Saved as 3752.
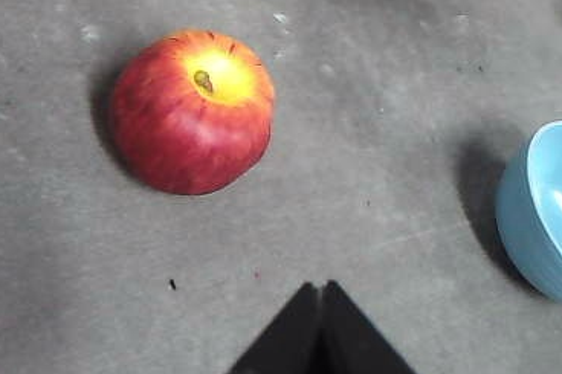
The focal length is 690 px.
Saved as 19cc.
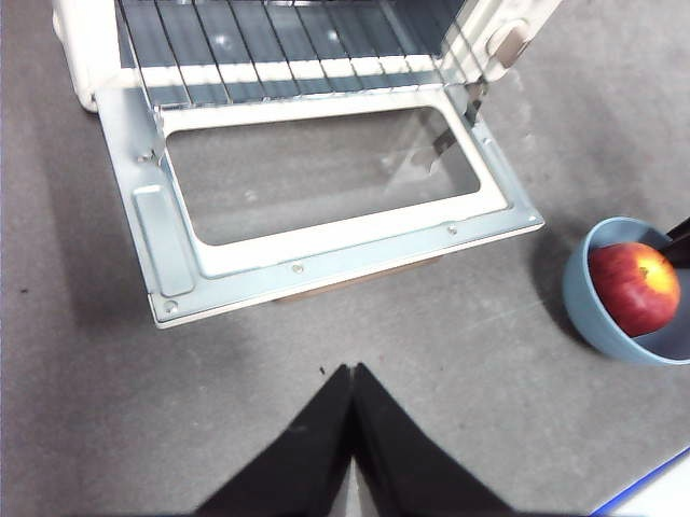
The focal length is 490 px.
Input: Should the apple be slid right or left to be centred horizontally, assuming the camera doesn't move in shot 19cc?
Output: left
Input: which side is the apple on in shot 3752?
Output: left
